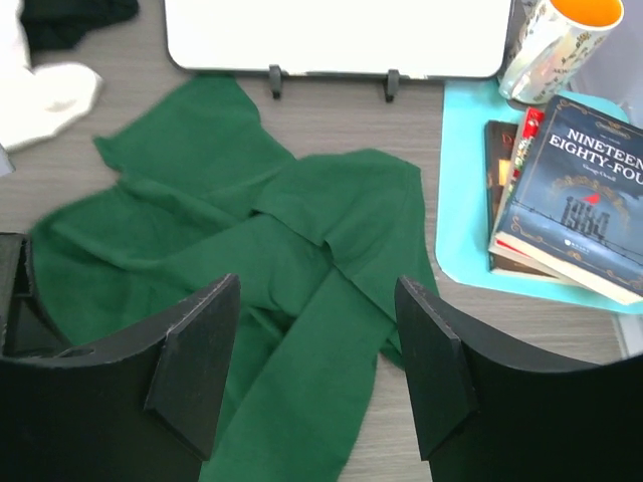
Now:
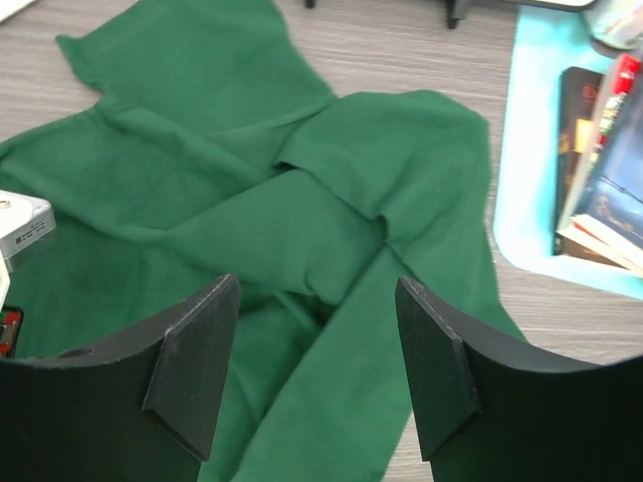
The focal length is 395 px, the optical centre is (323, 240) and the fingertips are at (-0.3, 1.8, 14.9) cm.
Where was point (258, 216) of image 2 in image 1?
[231, 248]
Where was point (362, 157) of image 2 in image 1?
[313, 201]
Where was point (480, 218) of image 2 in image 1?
[417, 242]
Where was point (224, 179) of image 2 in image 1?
[210, 226]
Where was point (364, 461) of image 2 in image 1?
[326, 449]
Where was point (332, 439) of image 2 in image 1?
[296, 427]
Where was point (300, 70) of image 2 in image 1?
[268, 143]
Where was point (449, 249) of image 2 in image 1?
[385, 266]
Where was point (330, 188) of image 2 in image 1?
[287, 225]
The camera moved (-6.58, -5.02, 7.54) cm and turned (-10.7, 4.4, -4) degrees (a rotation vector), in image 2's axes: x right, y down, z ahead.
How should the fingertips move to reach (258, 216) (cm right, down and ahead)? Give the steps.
In image 1: (231, 248)
Lens distortion: small
Without the rotation = (231, 248) rotated by (10.7, -4.4, 4) degrees = (199, 165)
Disparity in x = 199 - 258 = -59 px
Pixels from centre = 199 - 323 = -124 px
Depth = (focal length * move right - pixels from centre * move ahead) / disparity = (395 * (-6.58) - (-124) * 7.54) / (-59) = (-2599.1 - (-934.96)) / (-59) = -1664.14 / (-59) = 28.2 cm
Right of the camera = (x - centre x) * depth / focal length = (258 - 323) * 28.2 / 395 = -4.6 cm
Down from the camera = (y - centre y) * depth / focal length = (216 - 240) * 28.2 / 395 = -1.7 cm
From the fingertips = (right, down, depth) - fingertips = (-4.6, -1.7, 28.2) - (-0.3, 1.8, 14.9) = (-4.3, -3.5, 13.3) cm
Between the fingers? no
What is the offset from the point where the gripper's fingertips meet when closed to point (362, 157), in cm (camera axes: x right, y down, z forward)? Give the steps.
In image 1: (313, 201)
Lens distortion: small
Without the rotation = (313, 201) rotated by (10.7, -4.4, 4) degrees = (287, 122)
Disparity in x = 287 - 362 = -75 px
Pixels from centre = 287 - 323 = -36 px
Depth = (focal length * move right - pixels from centre * move ahead) / disparity = (395 * (-6.58) - (-36) * 7.54) / (-75) = (-2599.1 - (-271.44)) / (-75) = -2327.66 / (-75) = 31.0 cm
Right of the camera = (x - centre x) * depth / focal length = (362 - 323) * 31.0 / 395 = 3.1 cm
Down from the camera = (y - centre y) * depth / focal length = (157 - 240) * 31.0 / 395 = -6.5 cm
From the fingertips = (right, down, depth) - fingertips = (3.1, -6.5, 31.0) - (-0.3, 1.8, 14.9) = (3.4, -8.3, 16.1) cm
Between the fingers? no
